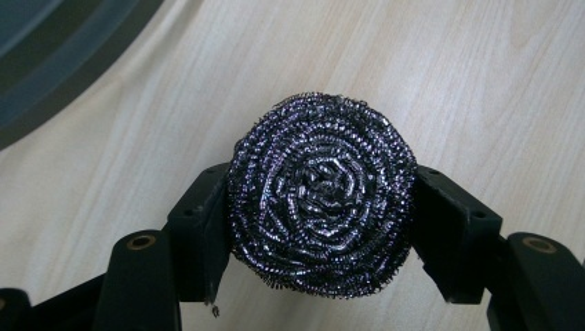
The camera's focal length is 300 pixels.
Camera distance of the point at (311, 317)?
A) 5.0 centimetres
B) 22.3 centimetres
C) 13.6 centimetres
D) 8.3 centimetres
Answer: C)
Which of the point at (524, 229) and the point at (25, 61) is at the greater distance from the camera?
A) the point at (524, 229)
B) the point at (25, 61)
Answer: A)
does the steel-wool scourer at (320, 197) sit closer to the lens than the point at (94, 262) does
A) Yes
B) No
Answer: A)
The point at (88, 191) closer than the point at (563, 277)?
A) No
B) Yes
Answer: A)
Could you tell me how far apart the point at (541, 138) and the steel-wool scourer at (320, 197) really are?
A) 3.9 centimetres
B) 9.0 centimetres
C) 13.7 centimetres
D) 5.9 centimetres
Answer: C)
